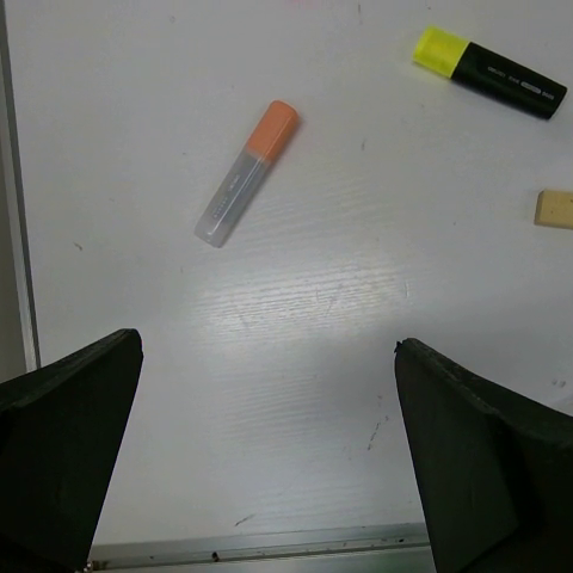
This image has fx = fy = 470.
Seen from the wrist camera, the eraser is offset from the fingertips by 18.9 centimeters right.
